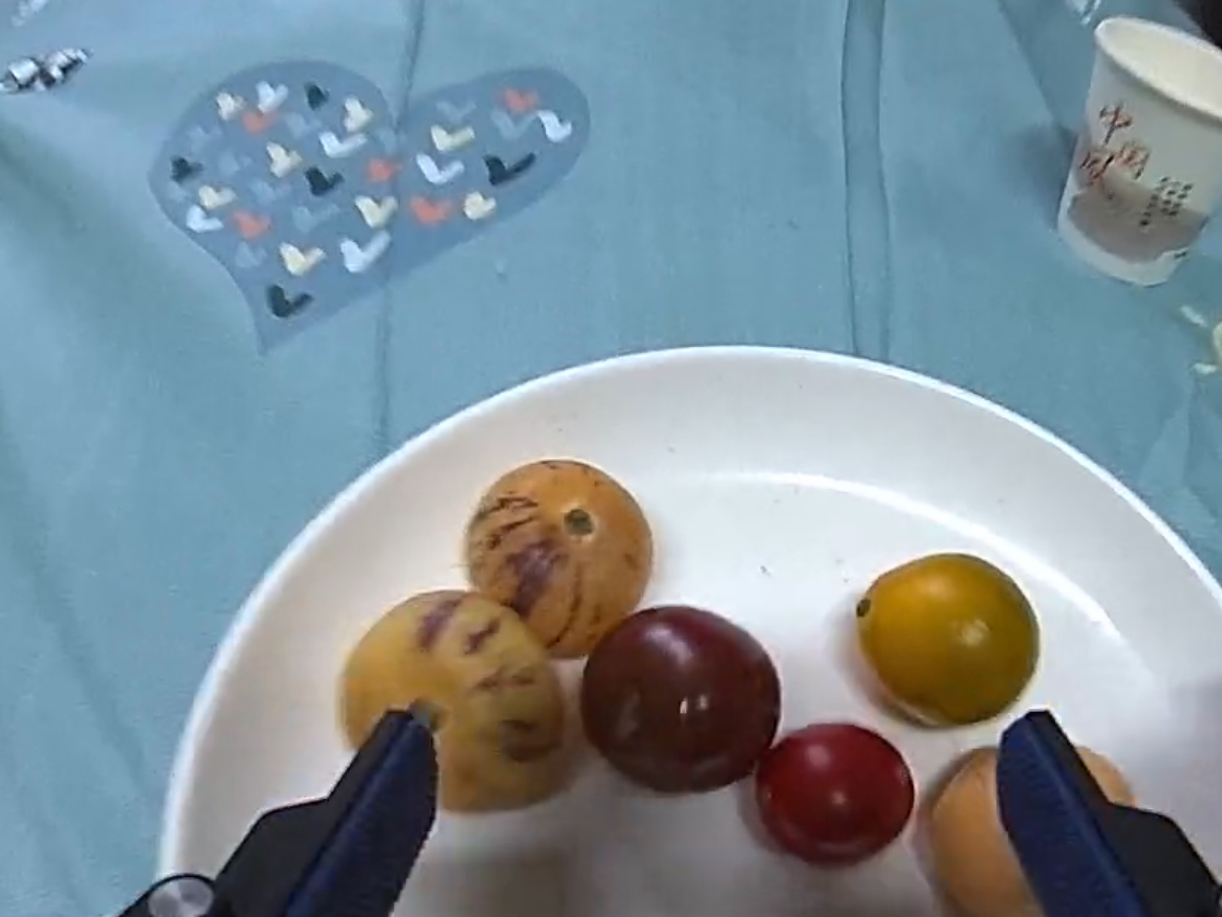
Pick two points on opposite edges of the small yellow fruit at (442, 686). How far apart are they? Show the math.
True span ≈ 4.7 cm
Edges: (364, 634), (567, 770)
Span in pixels = √((567 − 364)² + (770 − 634)²) = 244 px
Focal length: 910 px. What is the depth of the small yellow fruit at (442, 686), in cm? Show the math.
Depth = focal length × true span / span in pixels = 910 × 4.7 / 244 = 17.5 cm
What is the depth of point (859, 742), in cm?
17.8
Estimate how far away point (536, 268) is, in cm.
28.1
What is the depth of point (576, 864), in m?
0.182
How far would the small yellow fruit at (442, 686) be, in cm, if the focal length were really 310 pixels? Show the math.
Depth = focal length × true span / span in pixels = 310 × 4.7 / 244 = 6.0 cm
